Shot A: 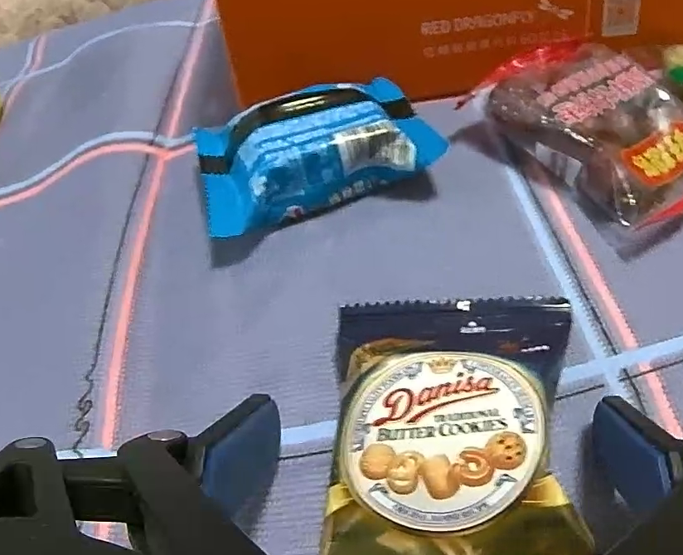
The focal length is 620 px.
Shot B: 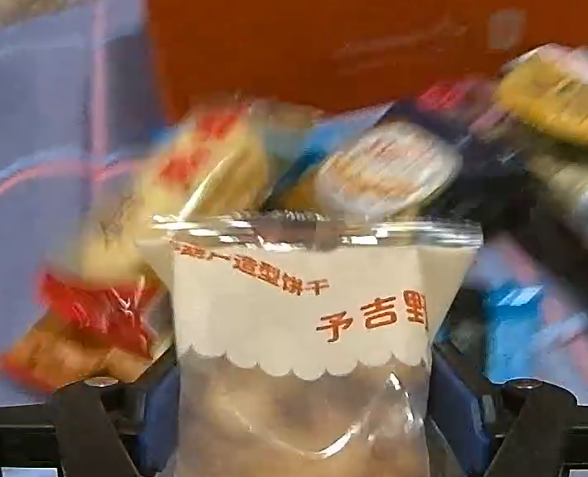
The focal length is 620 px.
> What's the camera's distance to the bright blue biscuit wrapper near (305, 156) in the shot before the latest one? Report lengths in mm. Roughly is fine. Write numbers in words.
Two hundred eighteen millimetres.
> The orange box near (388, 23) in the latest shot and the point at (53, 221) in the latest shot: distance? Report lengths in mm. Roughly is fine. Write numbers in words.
One hundred eighty-eight millimetres.
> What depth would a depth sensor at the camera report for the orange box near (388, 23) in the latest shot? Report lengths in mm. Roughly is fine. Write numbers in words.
Two hundred ninety-one millimetres.
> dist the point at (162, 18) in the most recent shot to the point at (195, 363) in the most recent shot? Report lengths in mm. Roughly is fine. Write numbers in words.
One hundred eighty-five millimetres.
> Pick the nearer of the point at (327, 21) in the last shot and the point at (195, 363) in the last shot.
The point at (195, 363) in the last shot.
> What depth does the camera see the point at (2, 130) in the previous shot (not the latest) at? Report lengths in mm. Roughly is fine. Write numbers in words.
Three hundred fifty-four millimetres.
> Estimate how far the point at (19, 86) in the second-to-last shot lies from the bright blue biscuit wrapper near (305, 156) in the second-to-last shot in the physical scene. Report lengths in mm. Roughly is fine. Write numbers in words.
Three hundred eleven millimetres.
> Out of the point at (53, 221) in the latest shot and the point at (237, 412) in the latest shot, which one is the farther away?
The point at (53, 221) in the latest shot.
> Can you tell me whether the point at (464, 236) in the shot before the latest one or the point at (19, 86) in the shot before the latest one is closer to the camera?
The point at (464, 236) in the shot before the latest one.
